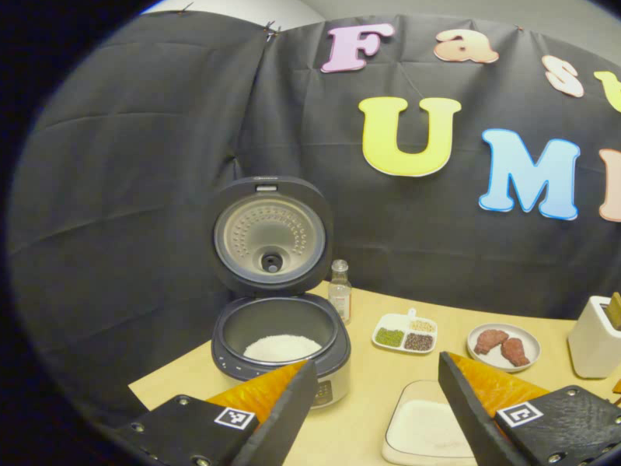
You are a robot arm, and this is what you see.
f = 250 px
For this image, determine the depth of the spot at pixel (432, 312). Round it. It's about 66cm away.
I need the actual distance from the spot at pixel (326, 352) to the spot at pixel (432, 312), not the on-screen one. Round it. About 49cm apart.
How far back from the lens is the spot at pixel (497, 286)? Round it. The depth is 65cm.
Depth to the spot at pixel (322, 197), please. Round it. It's roughly 42cm from the lens.
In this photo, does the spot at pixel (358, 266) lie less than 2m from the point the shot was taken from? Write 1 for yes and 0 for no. 1
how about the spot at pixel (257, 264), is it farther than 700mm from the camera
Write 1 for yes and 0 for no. 0
